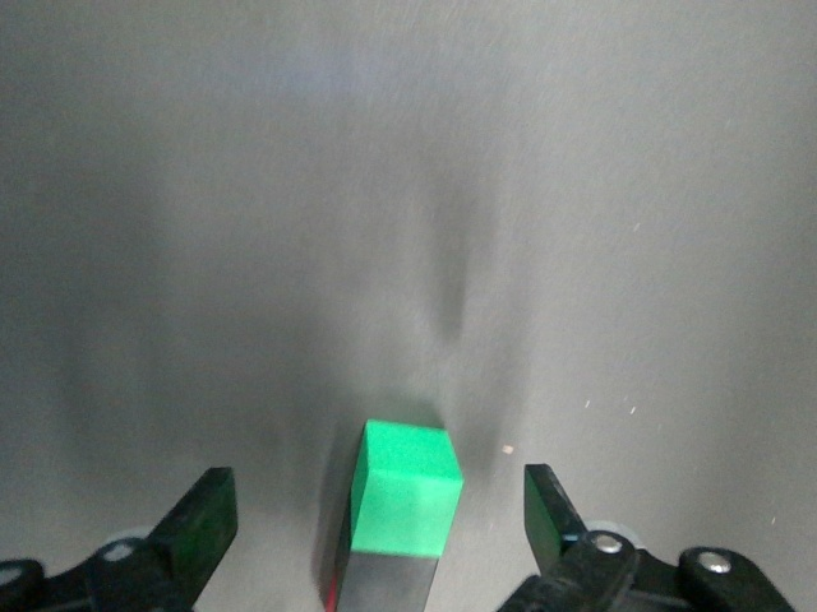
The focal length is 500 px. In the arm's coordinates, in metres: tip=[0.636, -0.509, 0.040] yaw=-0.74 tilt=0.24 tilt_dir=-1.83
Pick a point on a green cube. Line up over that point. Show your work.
Green cube: at (406, 485)
Spot straight below the gripper: (380, 490)
Error right in the picture ≈ 0.009 m
Error up in the picture ≈ 0.002 m
Picture right, in the arm's axes = (cos(yaw), sin(yaw)) = (cos(-0.74), sin(-0.74)) = (0.738, -0.674)
Picture up, in the arm's axes = (-sin(yaw), cos(yaw)) = (0.674, 0.738)
Move = error right * picture right + error up * picture up = 0.009 * (0.738, -0.674) + 0.002 * (0.674, 0.738) = (0.008, -0.005) m
Goal = tip + move = (0.636, -0.509) + (0.008, -0.005) = (0.644, -0.514) m
Length of the move = sqrt(0.008^2 + (-0.005)^2) = 0.009 m
Lined up to begin with (within 0.02 m)? 0.009 < 0.02, so yes
